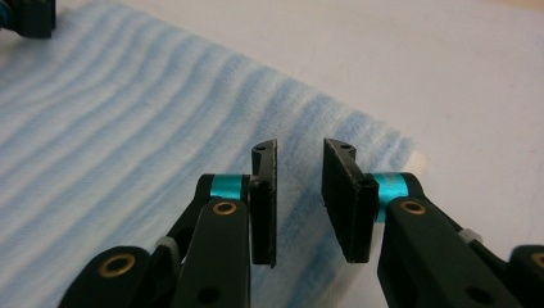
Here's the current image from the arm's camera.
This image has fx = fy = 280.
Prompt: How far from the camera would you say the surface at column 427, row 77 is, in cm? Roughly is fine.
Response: 16 centimeters from the camera.

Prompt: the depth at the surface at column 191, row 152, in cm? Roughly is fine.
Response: 15 centimeters from the camera.

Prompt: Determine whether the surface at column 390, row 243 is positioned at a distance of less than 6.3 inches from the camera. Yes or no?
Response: yes

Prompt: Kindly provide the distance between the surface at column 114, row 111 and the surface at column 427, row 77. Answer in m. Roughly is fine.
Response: They're about 0.19 meters apart.

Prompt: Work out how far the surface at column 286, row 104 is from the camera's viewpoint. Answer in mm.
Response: It's roughly 151 millimeters from the lens.

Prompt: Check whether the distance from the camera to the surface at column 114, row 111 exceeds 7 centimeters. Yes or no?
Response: yes

